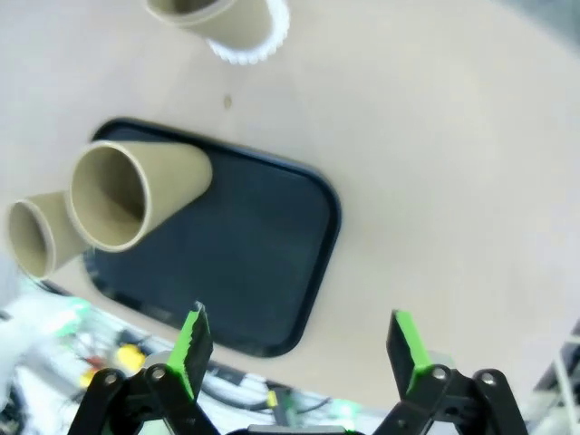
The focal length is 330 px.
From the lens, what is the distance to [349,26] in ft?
1.007

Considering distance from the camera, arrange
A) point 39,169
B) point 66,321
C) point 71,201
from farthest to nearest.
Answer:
point 66,321 → point 39,169 → point 71,201

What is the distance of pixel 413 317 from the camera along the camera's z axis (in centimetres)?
39.7

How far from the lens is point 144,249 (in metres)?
0.414

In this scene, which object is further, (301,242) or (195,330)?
(301,242)

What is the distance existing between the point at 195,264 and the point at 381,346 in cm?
27.0

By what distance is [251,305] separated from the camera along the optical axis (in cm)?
41.7

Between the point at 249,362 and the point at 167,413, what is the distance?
1.291 feet

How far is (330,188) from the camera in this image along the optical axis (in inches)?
13.78

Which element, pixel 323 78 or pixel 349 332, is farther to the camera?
pixel 349 332

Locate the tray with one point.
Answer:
(245, 263)

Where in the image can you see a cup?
(171, 186)

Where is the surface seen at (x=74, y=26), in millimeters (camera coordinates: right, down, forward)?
(-311, -291, 330)

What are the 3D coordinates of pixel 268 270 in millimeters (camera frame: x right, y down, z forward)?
(-28, 49, 398)

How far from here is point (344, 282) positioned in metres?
0.394

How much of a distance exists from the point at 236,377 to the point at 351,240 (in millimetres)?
431

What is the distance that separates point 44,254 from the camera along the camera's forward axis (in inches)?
11.76

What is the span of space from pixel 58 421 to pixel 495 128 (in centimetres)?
132.0

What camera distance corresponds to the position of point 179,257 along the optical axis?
40.9 cm
